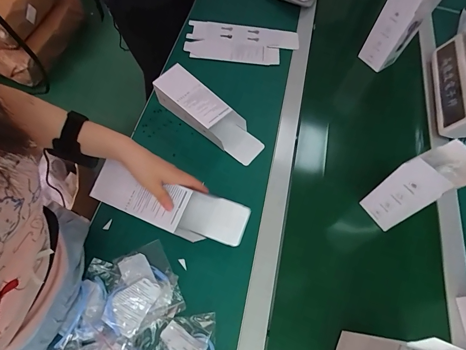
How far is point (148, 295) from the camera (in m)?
0.467
